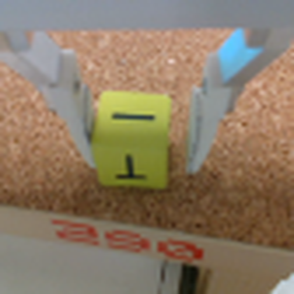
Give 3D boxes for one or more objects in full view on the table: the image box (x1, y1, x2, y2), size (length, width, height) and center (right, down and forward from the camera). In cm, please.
yellow cube: [91, 91, 172, 189], [4.0, 3.5, 3.5], [-0.6, -0.4, 18.3] cm

